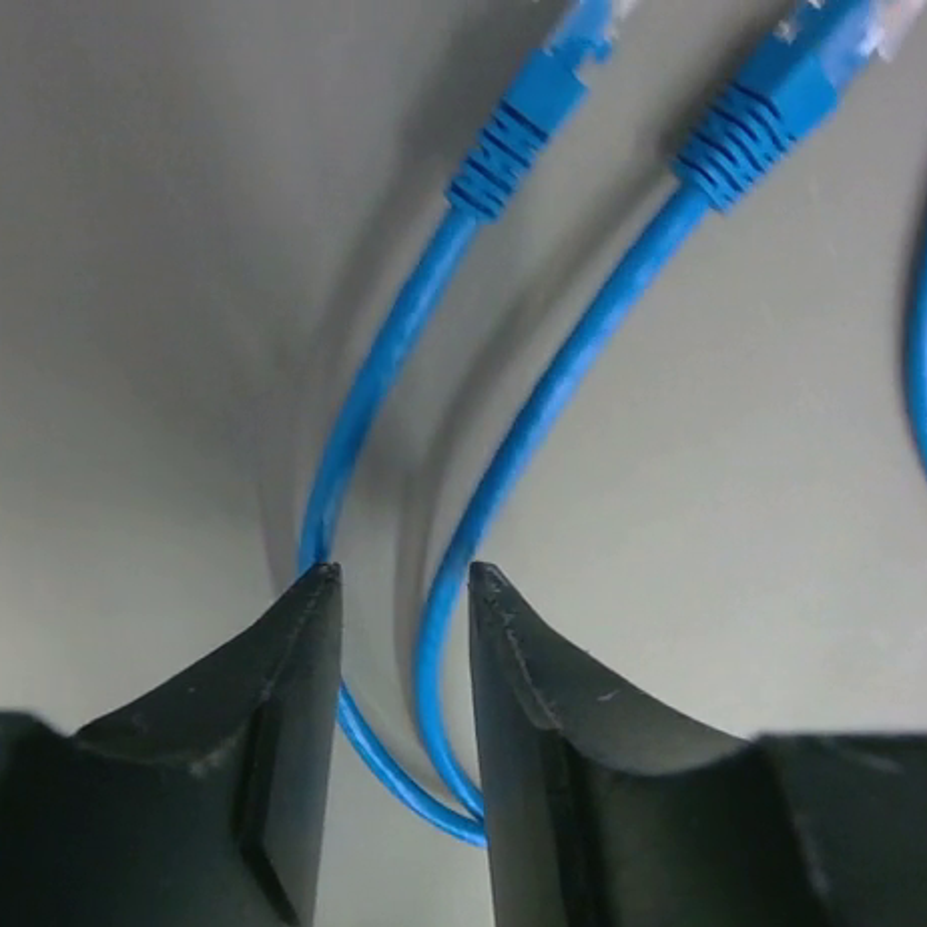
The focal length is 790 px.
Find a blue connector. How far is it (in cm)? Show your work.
Pixel: (791, 85)
Opposite edges: (761, 46), (827, 113)
Apparent size = sqrt((827 - 761)**2 + (113 - 46)**2) = 94 px
Physical size ~ 1.4 cm
Depth = focal length * physical size / apparent size = 790 * 1.4 / 94 = 11.8 cm
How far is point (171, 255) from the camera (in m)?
0.127
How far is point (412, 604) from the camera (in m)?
0.180
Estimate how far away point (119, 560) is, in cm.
16.4
